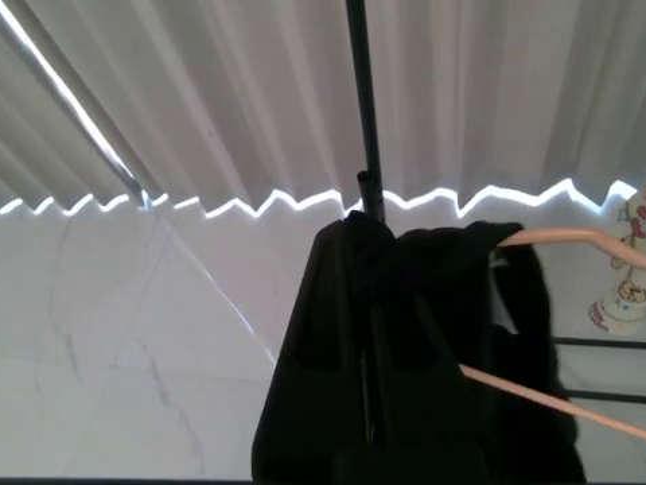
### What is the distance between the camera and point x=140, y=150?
It's about 61.1 in away.

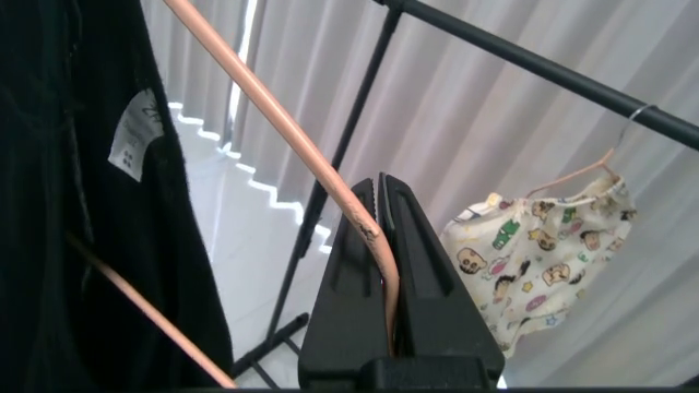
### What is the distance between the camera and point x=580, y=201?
It's about 20.6 in away.

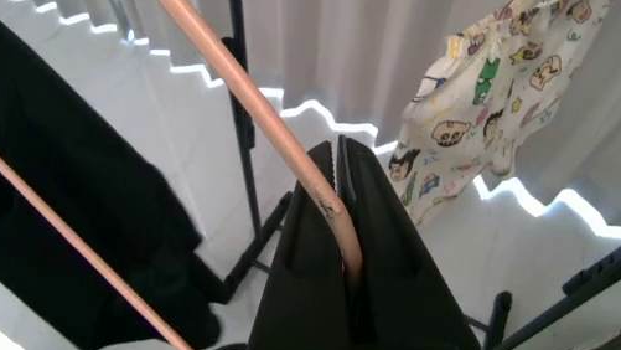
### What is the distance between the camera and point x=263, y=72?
It's about 62.4 in away.

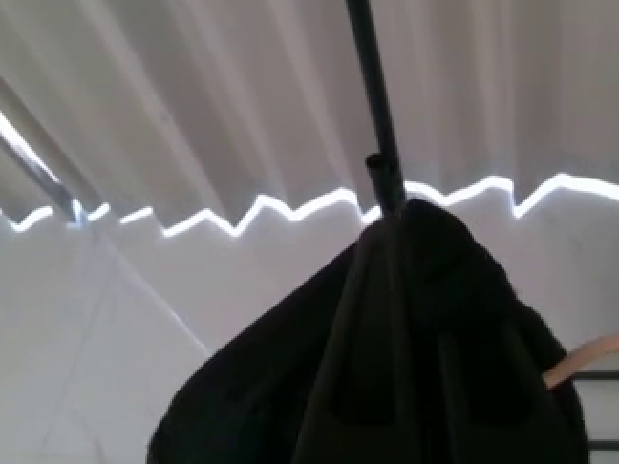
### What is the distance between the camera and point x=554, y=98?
It's about 51.7 in away.

